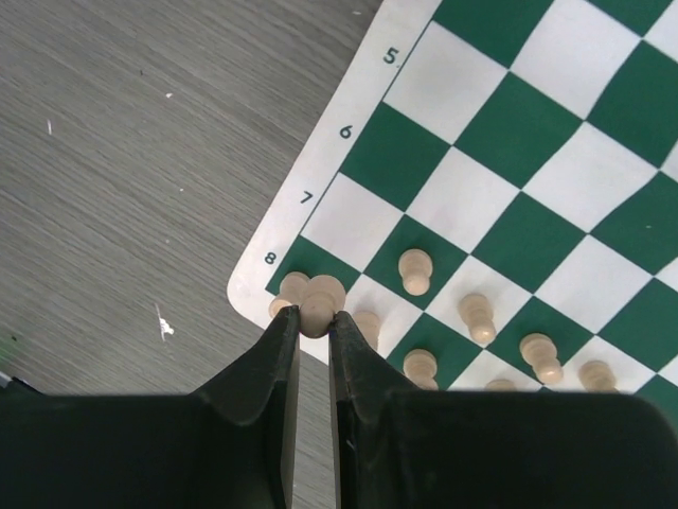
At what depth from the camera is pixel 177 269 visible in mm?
246

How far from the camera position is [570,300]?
222mm

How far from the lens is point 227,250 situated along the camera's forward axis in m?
0.239

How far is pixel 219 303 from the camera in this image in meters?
0.250

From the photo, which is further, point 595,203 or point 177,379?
point 177,379

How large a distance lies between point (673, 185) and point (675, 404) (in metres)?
0.114

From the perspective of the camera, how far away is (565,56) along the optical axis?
188 millimetres

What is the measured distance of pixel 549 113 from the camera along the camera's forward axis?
196 millimetres

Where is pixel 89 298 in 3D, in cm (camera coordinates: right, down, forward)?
(-14.6, 2.6, 26.1)

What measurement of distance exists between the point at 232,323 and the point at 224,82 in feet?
0.413

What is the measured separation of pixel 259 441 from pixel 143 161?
20.5cm

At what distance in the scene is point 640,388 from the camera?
233mm

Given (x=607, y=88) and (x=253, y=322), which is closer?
(x=607, y=88)

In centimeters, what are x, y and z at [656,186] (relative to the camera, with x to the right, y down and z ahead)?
(13.5, -2.9, 19.9)

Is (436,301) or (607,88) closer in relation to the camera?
(607,88)

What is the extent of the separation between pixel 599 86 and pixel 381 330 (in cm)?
14.6

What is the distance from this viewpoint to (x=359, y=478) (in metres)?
0.057

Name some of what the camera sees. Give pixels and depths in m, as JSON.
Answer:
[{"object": "board", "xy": [555, 170], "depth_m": 0.203}]
